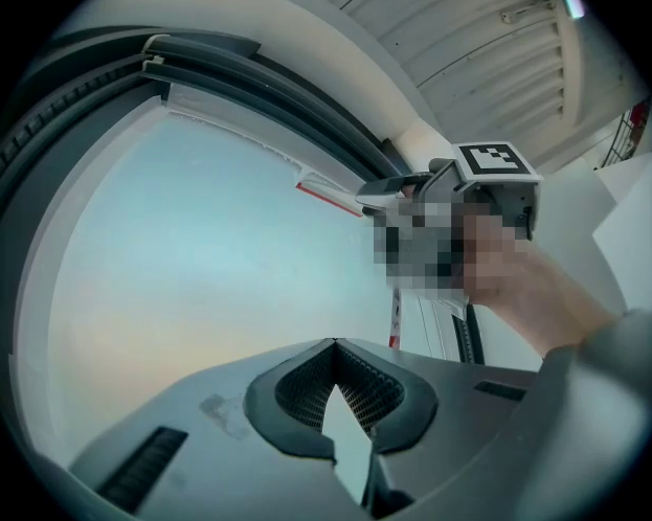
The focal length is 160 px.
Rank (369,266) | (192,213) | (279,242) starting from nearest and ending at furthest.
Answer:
(192,213)
(279,242)
(369,266)

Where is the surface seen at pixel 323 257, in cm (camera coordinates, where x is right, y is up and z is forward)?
(-0.3, 0.4, 23.0)

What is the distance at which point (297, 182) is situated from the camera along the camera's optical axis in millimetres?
255

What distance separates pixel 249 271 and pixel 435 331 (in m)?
0.517

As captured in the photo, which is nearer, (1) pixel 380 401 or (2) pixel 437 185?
(1) pixel 380 401

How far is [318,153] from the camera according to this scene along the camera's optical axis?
0.801 feet

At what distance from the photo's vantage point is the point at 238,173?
0.610 ft

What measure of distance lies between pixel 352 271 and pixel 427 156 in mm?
820

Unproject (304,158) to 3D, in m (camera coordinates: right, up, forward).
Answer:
(-0.041, 0.188, 0.262)

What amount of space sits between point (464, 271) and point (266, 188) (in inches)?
9.56

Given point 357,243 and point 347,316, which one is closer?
point 347,316

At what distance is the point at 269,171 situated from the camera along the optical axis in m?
0.224

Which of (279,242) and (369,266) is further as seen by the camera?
(369,266)

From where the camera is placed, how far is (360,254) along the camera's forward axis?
29.0 cm

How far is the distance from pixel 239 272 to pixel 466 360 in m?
0.601

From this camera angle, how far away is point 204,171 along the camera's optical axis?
0.155 m

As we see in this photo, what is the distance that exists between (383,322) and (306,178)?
29.8cm

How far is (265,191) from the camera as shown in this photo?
0.669 ft

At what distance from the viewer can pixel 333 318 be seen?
201 mm

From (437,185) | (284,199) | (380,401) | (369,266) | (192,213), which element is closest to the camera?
(380,401)

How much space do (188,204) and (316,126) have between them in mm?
205

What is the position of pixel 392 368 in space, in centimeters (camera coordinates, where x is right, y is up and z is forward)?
(3.1, -5.2, 6.3)

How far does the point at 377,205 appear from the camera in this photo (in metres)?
0.176
